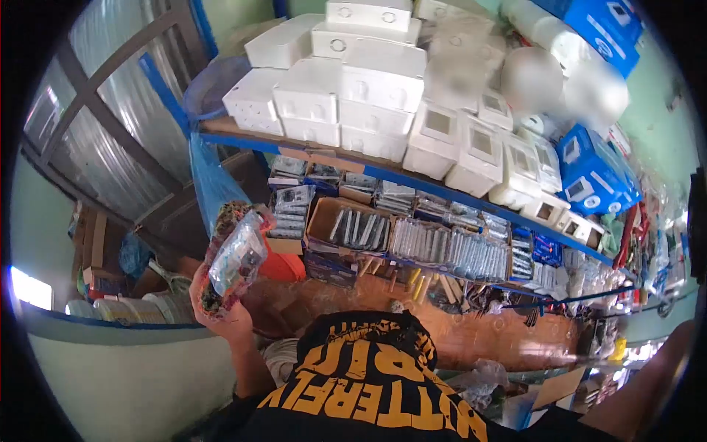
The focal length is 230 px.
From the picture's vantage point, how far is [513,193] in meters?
0.291

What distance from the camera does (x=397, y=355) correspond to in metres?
0.343

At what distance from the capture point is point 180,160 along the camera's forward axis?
32.80 inches

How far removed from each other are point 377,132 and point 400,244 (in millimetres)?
539

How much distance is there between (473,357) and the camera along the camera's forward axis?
51.63 inches

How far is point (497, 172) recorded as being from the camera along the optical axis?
27.5 centimetres

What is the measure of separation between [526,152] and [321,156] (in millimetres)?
352

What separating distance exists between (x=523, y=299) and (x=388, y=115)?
1.615m

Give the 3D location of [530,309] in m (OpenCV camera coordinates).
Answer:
(1.232, 0.612, 1.217)

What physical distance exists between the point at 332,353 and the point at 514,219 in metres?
0.408

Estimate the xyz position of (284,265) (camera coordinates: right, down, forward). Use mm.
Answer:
(-396, 214, 1130)

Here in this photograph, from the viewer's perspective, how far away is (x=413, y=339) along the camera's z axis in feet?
1.520

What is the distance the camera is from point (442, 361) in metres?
1.324

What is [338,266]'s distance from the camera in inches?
47.99

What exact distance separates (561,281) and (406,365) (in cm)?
96.4

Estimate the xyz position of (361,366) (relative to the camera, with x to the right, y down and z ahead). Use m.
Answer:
(0.002, 0.225, 0.312)

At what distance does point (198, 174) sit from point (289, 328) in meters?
1.177

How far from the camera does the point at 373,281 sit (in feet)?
4.916
